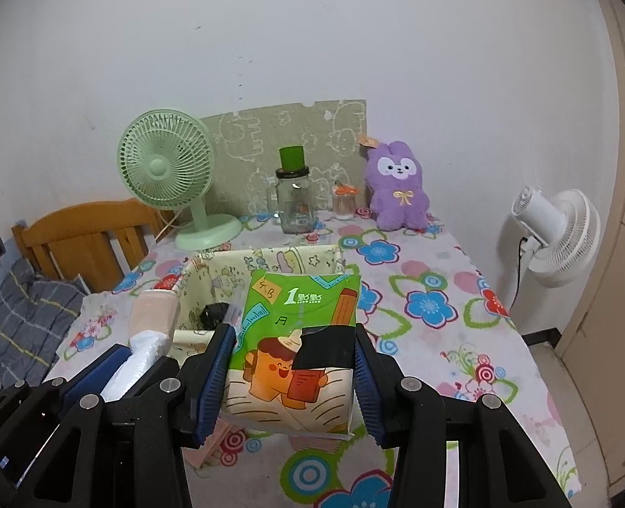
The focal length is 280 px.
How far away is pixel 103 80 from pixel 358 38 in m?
0.715

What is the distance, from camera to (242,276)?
1.215ft

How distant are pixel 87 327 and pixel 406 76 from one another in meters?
0.869

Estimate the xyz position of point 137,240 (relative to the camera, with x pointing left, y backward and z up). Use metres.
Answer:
(0.550, -0.763, 0.045)

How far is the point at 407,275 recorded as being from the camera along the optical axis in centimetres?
44.7

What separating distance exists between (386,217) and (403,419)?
1.809 feet

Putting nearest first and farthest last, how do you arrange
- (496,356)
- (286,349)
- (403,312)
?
(286,349) < (496,356) < (403,312)

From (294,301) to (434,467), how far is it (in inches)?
3.35

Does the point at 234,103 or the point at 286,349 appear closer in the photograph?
the point at 286,349

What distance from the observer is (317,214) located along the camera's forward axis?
70.9cm

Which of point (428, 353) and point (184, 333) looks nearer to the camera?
point (184, 333)

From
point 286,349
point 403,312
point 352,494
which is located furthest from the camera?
point 403,312

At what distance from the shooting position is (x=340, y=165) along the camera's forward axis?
0.682 meters

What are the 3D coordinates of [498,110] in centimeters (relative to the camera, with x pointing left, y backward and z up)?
(-52.0, -57.4, 39.2)

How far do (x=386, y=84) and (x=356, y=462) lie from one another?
717mm

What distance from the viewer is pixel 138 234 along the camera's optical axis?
29.93 inches

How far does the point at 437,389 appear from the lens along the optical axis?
259mm

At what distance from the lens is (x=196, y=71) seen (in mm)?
554

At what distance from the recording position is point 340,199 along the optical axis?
63.7 centimetres

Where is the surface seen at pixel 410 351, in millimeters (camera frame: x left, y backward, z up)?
(-120, -312, -117)

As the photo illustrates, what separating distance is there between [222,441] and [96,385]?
18.2cm

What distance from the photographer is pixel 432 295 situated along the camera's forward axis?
39.7 cm
